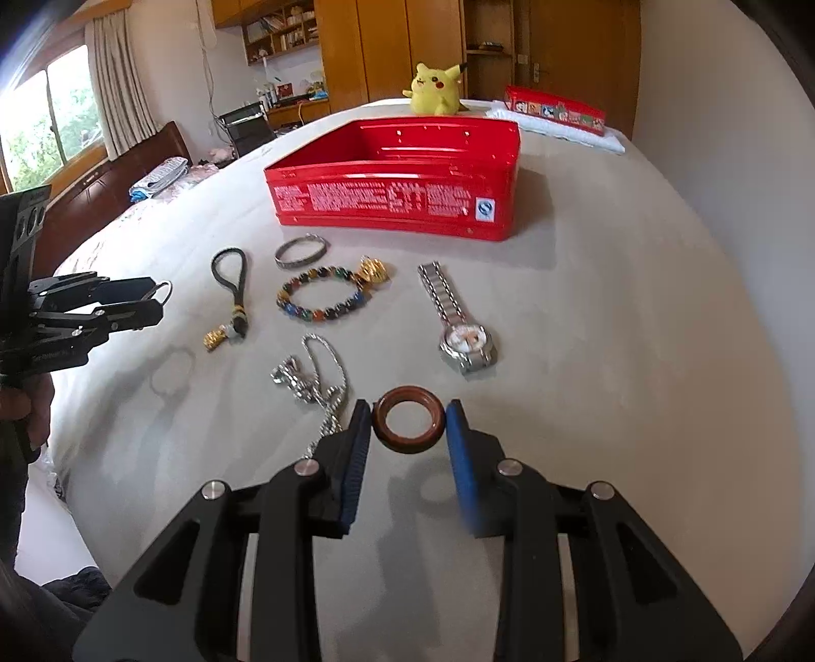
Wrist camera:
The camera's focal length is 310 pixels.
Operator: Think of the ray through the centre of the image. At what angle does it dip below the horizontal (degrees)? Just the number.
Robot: 49
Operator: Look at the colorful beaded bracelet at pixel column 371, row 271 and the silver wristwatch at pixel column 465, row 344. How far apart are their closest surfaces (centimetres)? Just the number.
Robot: 2.4
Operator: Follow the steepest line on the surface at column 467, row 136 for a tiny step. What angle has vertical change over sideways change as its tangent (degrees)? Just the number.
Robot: 84
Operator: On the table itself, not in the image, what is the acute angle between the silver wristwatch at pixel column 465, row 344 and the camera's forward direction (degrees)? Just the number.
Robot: 3
